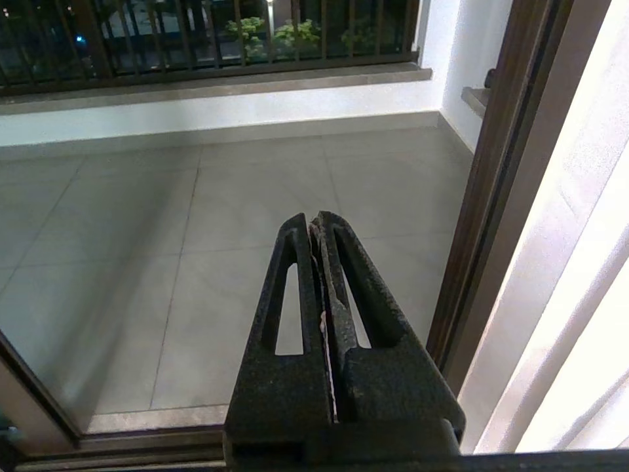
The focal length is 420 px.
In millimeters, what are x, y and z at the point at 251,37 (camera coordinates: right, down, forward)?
(-301, -938, 1964)

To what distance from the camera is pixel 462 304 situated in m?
0.760

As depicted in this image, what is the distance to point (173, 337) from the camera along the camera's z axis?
1.170 metres

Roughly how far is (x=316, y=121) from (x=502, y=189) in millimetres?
1568

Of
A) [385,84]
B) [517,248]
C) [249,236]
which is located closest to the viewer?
[517,248]

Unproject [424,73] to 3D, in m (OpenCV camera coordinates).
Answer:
(0.528, -0.792, 2.090)

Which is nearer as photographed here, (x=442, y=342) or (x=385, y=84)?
(x=442, y=342)

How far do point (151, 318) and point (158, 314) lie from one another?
24 mm

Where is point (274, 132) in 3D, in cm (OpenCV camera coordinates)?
(-19.8, -50.0, 202.1)

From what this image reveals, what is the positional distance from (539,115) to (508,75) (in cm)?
6.7

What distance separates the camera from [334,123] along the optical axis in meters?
2.089

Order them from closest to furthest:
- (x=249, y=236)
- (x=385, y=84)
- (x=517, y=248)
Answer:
(x=517, y=248)
(x=249, y=236)
(x=385, y=84)

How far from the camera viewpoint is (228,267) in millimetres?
1374

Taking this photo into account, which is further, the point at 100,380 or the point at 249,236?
the point at 249,236

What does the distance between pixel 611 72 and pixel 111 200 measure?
1619mm

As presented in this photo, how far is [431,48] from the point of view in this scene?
2069 millimetres

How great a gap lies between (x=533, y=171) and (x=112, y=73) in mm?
1973

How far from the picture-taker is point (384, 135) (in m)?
2.003

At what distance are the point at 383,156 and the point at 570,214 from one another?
1371 millimetres

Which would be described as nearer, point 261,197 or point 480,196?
point 480,196

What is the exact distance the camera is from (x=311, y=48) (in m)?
2.050

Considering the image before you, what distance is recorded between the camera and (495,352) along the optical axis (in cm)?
72.3

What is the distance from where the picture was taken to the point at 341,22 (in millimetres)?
2001
